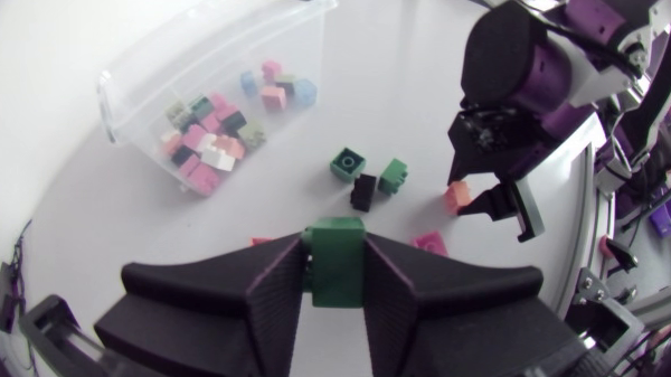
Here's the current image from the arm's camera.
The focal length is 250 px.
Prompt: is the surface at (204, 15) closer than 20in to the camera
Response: Yes.

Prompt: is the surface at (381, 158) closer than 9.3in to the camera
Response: No.

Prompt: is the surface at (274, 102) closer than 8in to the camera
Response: No.

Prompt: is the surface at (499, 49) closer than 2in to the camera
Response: No.

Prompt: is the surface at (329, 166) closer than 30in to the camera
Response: Yes.

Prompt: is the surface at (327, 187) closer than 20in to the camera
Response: Yes.

